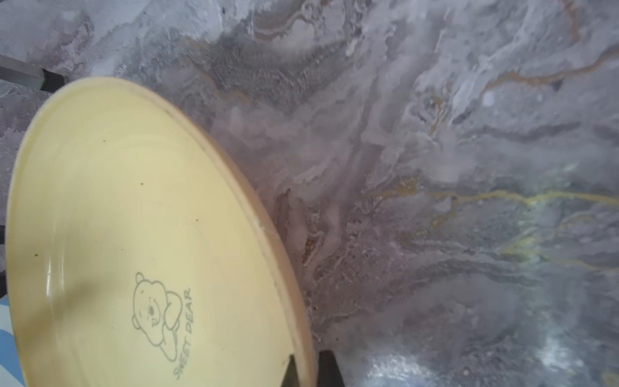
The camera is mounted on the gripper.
In camera coordinates, point (488, 158) has a depth of 114 millimeters.
Of point (223, 51) and point (347, 118), the one in front from the camera's view is point (347, 118).
Point (472, 370) sits 114 millimeters from the camera.
